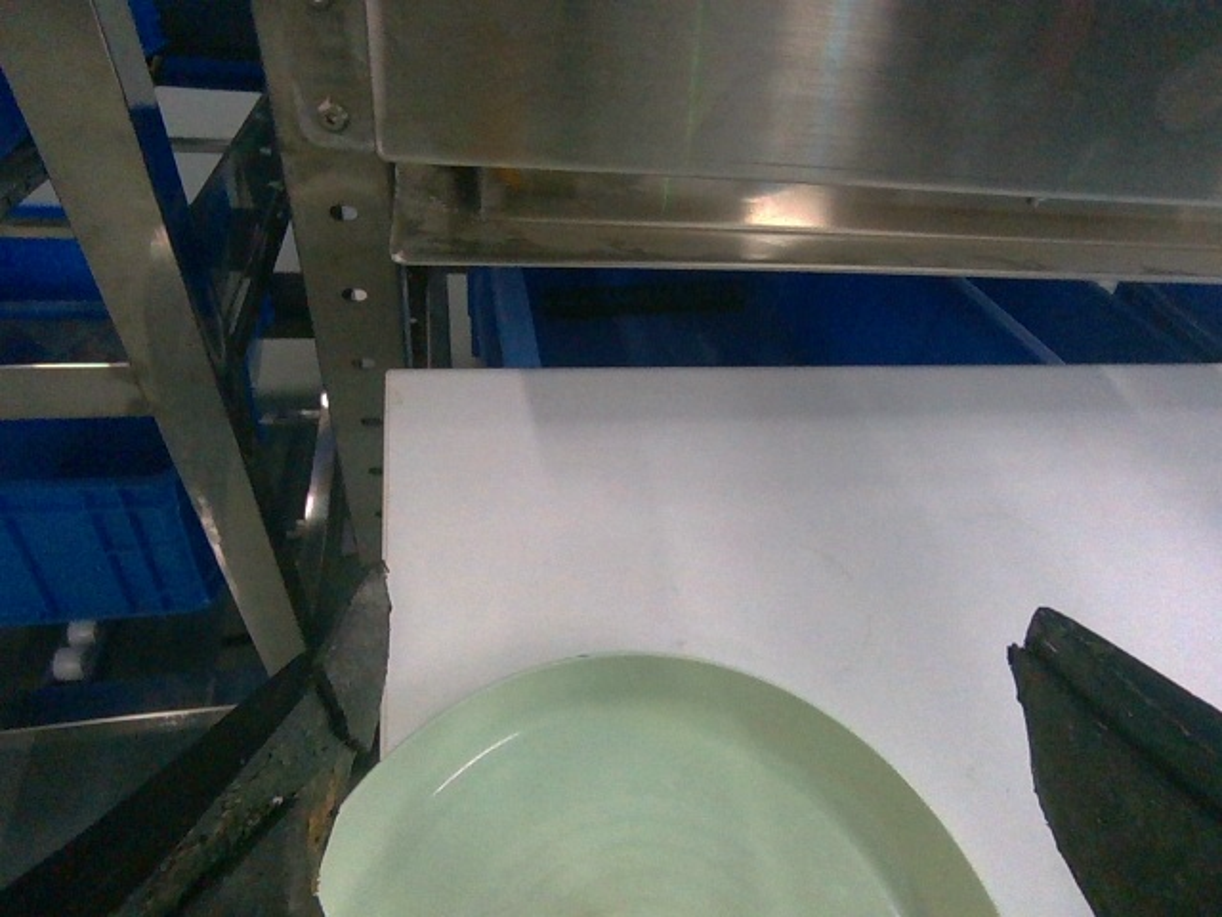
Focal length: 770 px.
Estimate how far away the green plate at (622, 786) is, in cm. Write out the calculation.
Physical span ≈ 15.4 cm
Endpoints: (361, 786), (907, 786)
Apparent span = 907 - 361 = 546 px
Depth = focal length * physical span / apparent span = 770 * 15.4 / 546 = 21.7 cm
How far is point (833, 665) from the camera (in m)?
0.269
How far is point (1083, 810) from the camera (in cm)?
8.7
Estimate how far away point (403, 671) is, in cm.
24.7
